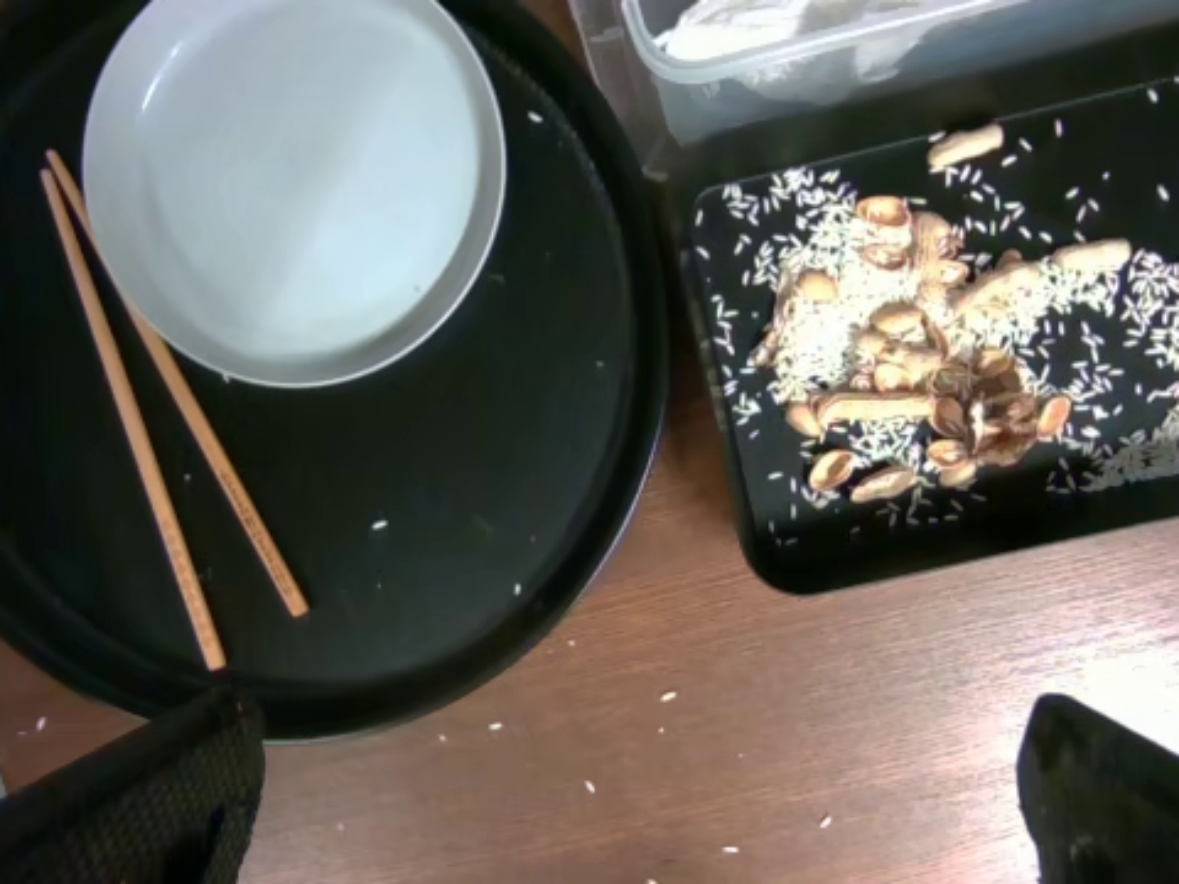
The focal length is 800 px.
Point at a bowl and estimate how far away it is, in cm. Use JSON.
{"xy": [295, 151], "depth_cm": 36.0}
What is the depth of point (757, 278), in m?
0.352
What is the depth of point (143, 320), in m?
0.363
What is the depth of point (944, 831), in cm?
35.9
